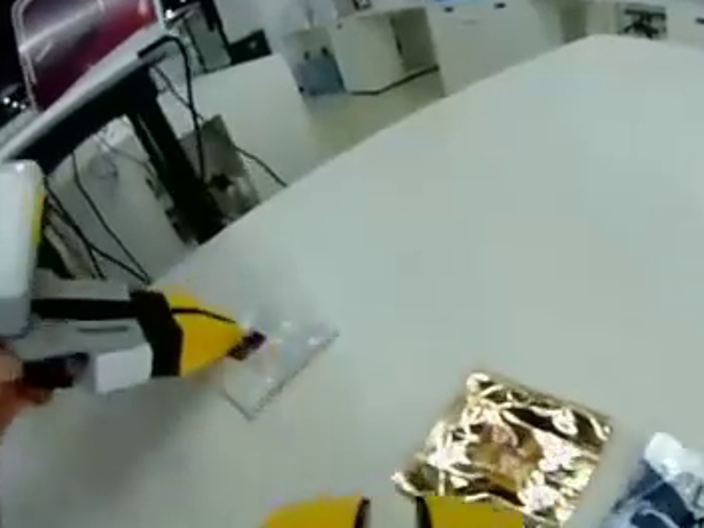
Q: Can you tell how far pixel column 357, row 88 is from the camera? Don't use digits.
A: Three hundred sixty-one centimetres.
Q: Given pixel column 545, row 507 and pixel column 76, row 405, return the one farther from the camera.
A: Pixel column 76, row 405.
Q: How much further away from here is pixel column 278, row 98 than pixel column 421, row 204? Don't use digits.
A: One hundred fifty-eight centimetres.
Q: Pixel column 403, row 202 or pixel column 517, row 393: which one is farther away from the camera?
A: Pixel column 403, row 202.
